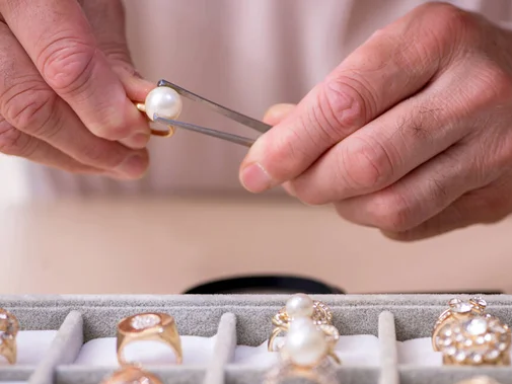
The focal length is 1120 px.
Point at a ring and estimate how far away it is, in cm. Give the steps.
Position in the image: (474, 341)
Endpoints: (435, 341), (510, 341)
Apparent size = 510 − 435 = 75 px
True size ≈ 2.3 cm
Depth = focal length × true size / apparent size = 1120 × 2.3 / 75 = 34.3 cm
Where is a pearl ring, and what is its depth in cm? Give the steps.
Position in the image: (299, 311)
Endpoints: (271, 333), (324, 304)
Apparent size = √((324 − 271)² + (333 − 304)²) = 60 px
True size ≈ 2.0 cm
Depth = focal length × true size / apparent size = 1120 × 2.0 / 60 = 37.3 cm
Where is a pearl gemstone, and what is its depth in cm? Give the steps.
Position in the image: (304, 342)
Endpoints: (299, 318), (310, 365)
Apparent size = √((310 − 299)² + (365 − 318)²) = 48 px
True size ≈ 1.4 cm
Depth = focal length × true size / apparent size = 1120 × 1.4 / 48 = 32.7 cm
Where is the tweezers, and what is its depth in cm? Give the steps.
Position in the image: (217, 109)
Endpoints: (157, 86), (263, 133)
Apparent size = √((263 − 157)² + (133 − 86)²) = 116 px
True size ≈ 4.5 cm
Depth = focal length × true size / apparent size = 1120 × 4.5 / 116 = 43.4 cm
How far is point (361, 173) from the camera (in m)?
0.43
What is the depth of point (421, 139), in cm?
43.3
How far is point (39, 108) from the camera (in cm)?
44.3
